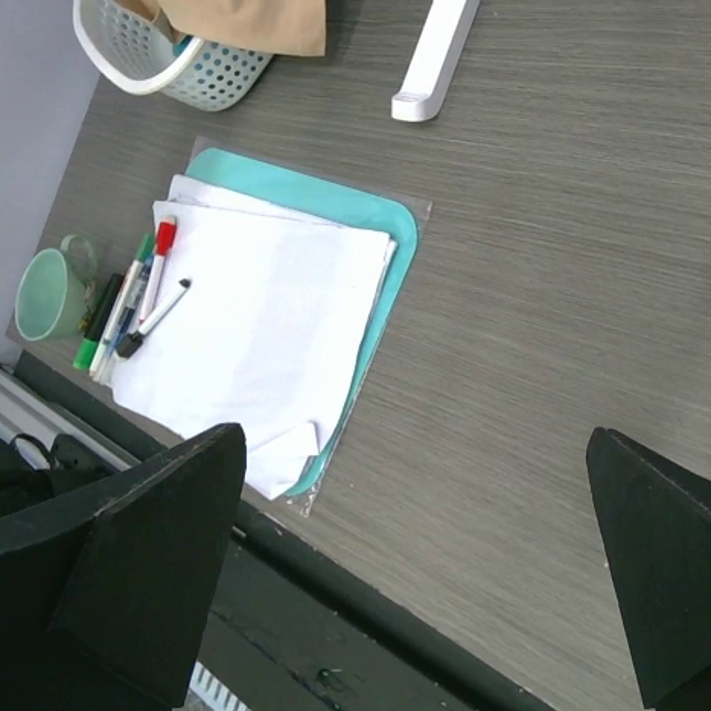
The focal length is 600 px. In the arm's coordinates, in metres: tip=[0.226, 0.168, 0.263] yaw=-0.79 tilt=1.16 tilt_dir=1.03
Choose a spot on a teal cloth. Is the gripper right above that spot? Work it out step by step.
Teal cloth: at (297, 191)
Spot straight below the gripper: (618, 474)
Offset right in the image ≈ -0.256 m
Offset up in the image ≈ 0.250 m
Image right, in the arm's axes = (cos(yaw), sin(yaw)) = (cos(-0.79), sin(-0.79)) = (0.704, -0.710)
Image up, in the arm's axes = (-sin(yaw), cos(yaw)) = (0.710, 0.704)
Move = offset right × image right + offset up × image up = -0.256 × (0.704, -0.710) + 0.250 × (0.710, 0.704) = (-0.003, 0.358) m
New position = tip + move = (0.226, 0.168) + (-0.003, 0.358) = (0.223, 0.526) m
Length of the move = √((-0.003)² + 0.358²) = 0.358 m
Lined up (within 0.02 m)? 0.358 ≥ 0.02, so no
